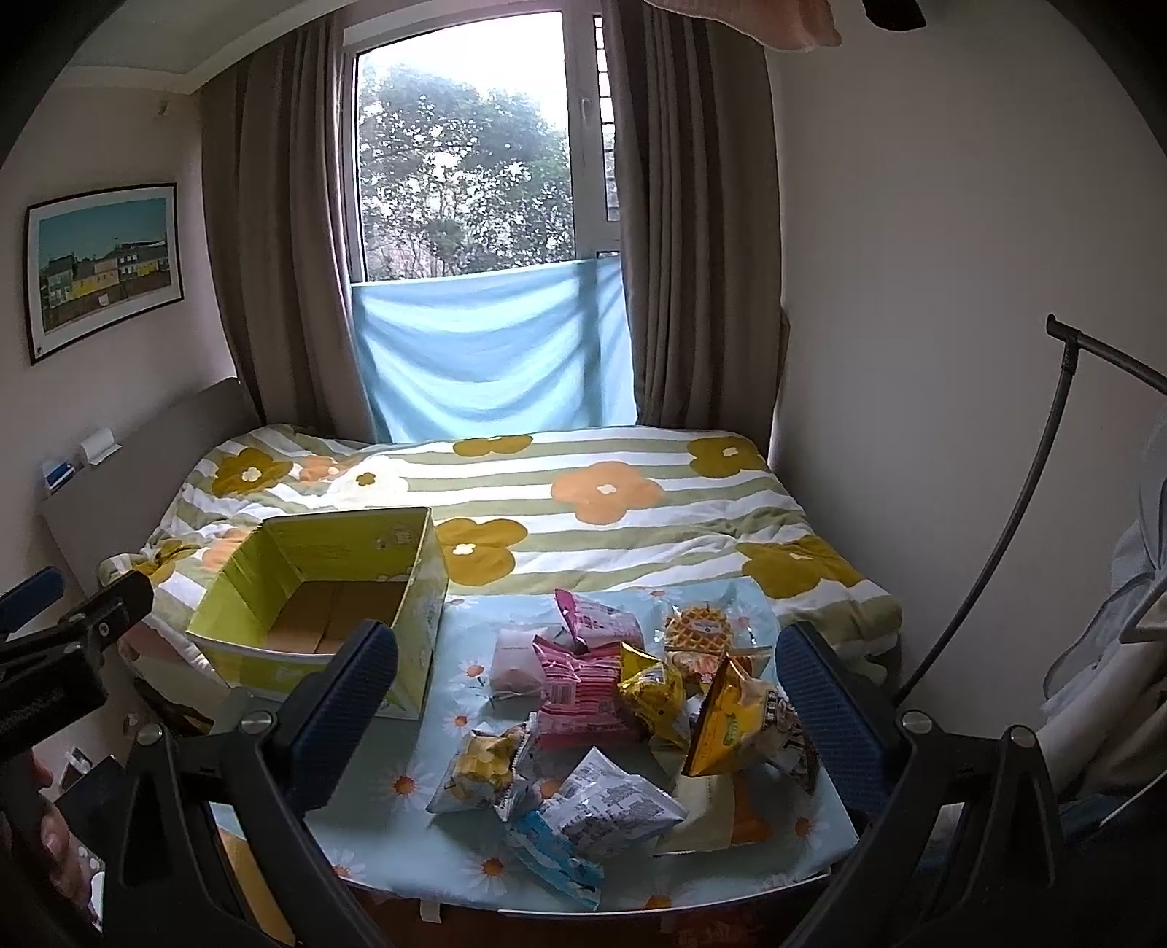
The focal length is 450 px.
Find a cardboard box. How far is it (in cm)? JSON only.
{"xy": [305, 577], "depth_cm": 59.0}
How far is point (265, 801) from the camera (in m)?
0.044
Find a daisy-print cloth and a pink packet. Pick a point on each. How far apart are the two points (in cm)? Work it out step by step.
Daisy-print cloth: at (378, 834), depth ≈ 29.0 cm
Pink packet: at (593, 623), depth ≈ 45.9 cm
Gap across the image ≈ 26.4 cm
Depth gap = 45.9 − 29.0 = 16.9 cm
Straight-line distance = √(gap across the image² + depth gap²) = √(26.4² + 16.9²) = 31.3 cm
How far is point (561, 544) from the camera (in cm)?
96.3
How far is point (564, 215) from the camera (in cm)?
134.9
